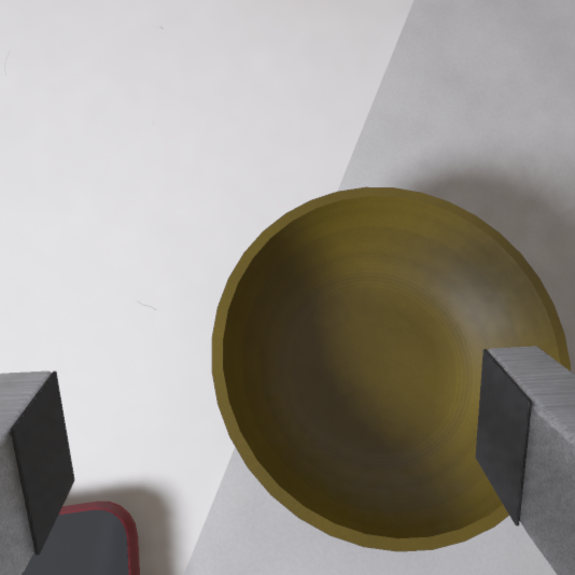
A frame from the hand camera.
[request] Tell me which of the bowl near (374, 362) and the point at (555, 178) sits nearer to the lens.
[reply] The bowl near (374, 362) is nearer.
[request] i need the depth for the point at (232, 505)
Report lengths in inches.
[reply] About 6.7 in from the camera.
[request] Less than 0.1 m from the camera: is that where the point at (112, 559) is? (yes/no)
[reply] No.
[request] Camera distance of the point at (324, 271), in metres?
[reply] Estimated at 0.186 m.
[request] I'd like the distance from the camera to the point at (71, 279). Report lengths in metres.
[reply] It's 0.186 m away.
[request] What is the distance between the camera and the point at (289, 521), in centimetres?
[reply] I'd estimate 17.0 cm.
